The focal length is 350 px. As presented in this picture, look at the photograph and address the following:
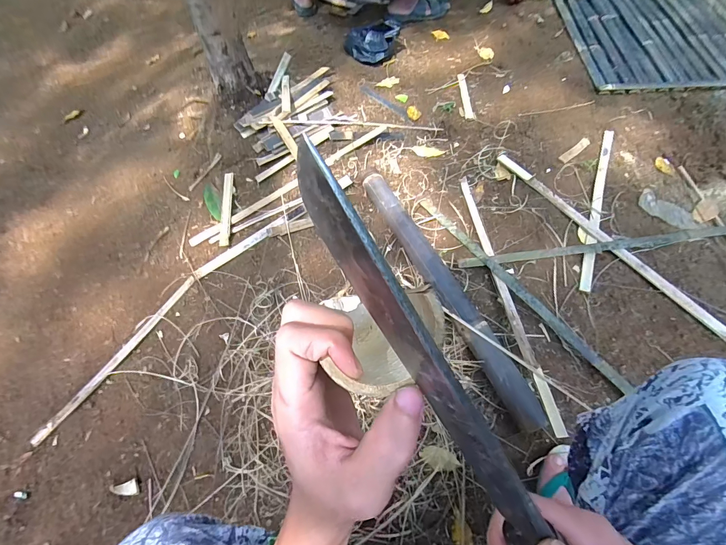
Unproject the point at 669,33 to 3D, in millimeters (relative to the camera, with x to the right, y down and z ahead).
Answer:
(1214, -947, 1407)

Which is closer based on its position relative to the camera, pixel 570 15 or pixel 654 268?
pixel 654 268

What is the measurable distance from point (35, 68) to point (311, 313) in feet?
7.657

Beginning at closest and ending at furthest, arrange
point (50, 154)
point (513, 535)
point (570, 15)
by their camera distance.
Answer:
point (513, 535) → point (50, 154) → point (570, 15)

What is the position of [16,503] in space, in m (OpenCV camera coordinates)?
(-0.703, 0.469, 0.721)

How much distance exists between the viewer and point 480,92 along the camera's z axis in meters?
1.298

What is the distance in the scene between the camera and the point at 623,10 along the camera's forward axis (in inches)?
60.33

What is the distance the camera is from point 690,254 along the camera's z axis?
2.897ft

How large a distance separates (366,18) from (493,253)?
1.412m

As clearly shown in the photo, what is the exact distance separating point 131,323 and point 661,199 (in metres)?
1.456

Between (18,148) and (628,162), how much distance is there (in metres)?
2.112

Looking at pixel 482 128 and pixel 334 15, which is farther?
pixel 334 15

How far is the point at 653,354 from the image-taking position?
75.8 centimetres

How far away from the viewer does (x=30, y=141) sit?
4.439 feet

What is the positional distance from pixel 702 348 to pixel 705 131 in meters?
0.775

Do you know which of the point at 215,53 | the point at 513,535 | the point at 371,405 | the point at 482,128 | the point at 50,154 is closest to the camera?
the point at 513,535

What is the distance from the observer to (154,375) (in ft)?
2.720

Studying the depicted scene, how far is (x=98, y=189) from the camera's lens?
115.9cm

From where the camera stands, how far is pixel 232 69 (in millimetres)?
1036

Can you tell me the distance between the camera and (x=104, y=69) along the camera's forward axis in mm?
1611

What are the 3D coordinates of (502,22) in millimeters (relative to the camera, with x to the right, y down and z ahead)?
(614, -1102, 1565)

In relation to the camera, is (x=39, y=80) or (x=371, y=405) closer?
(x=371, y=405)

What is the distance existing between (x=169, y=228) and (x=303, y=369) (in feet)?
3.347
